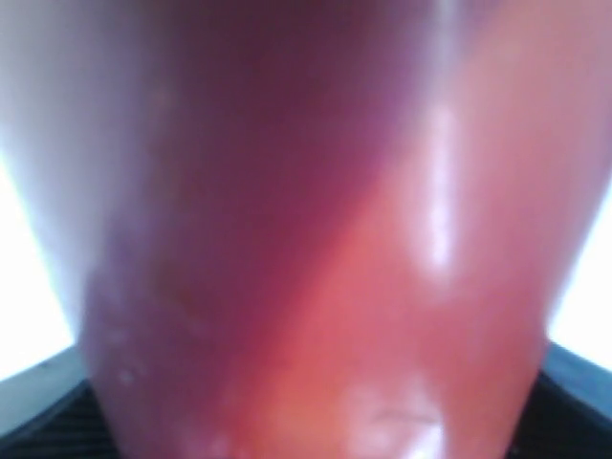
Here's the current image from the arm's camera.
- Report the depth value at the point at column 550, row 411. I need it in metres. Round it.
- 0.07 metres
